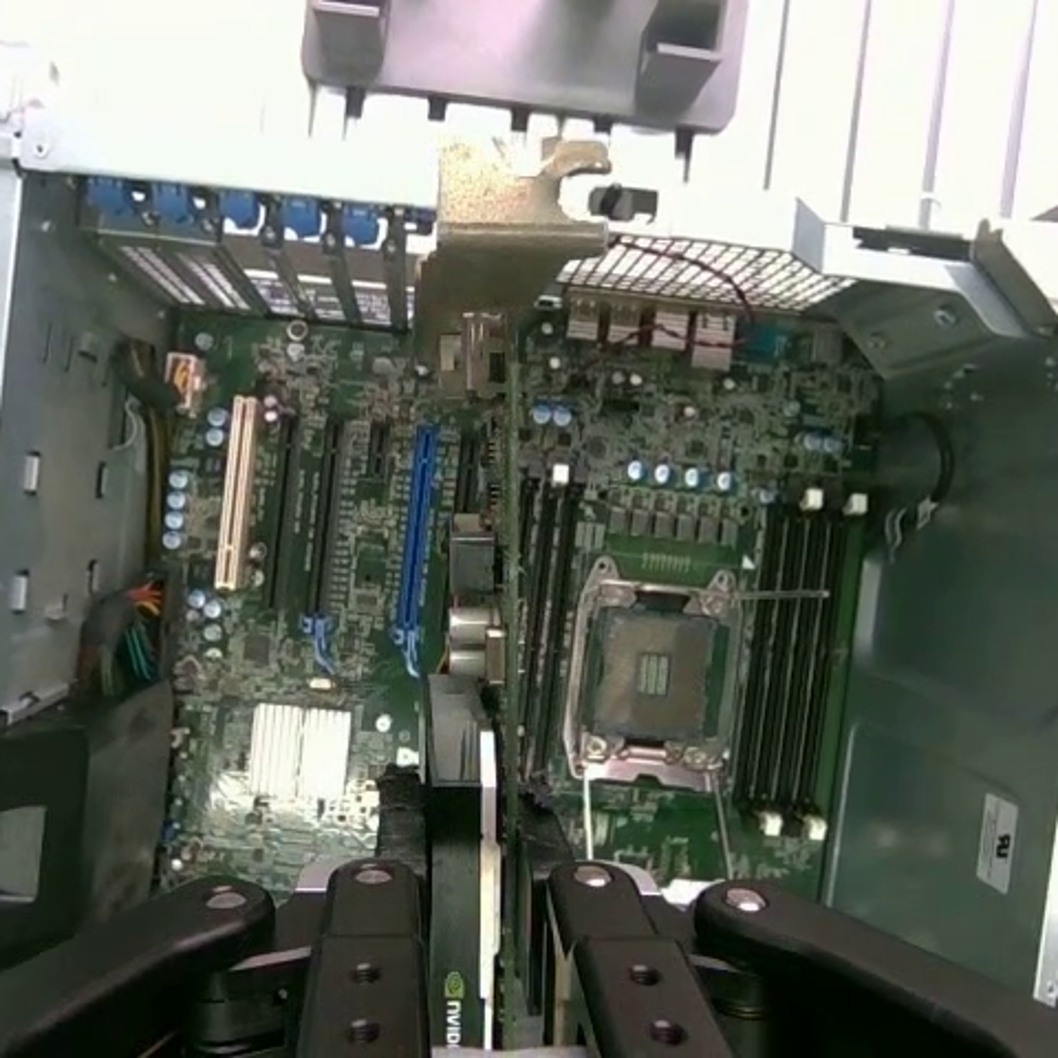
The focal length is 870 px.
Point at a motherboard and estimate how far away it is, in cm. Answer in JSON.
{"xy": [651, 479], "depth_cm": 39.8}
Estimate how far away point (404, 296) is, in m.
0.339
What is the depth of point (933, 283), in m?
0.264
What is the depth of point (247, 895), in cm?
9.9
